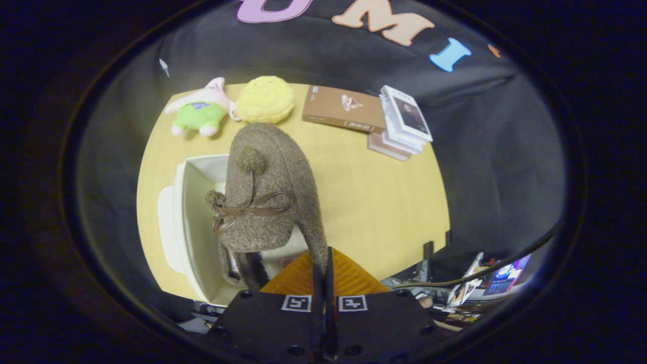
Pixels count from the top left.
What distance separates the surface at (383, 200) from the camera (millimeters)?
Roughly 484 millimeters

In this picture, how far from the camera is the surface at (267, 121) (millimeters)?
Roughly 387 millimeters

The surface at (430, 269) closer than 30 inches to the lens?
No

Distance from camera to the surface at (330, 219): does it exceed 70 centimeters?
No

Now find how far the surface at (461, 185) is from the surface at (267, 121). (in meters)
Roughly 1.24 meters

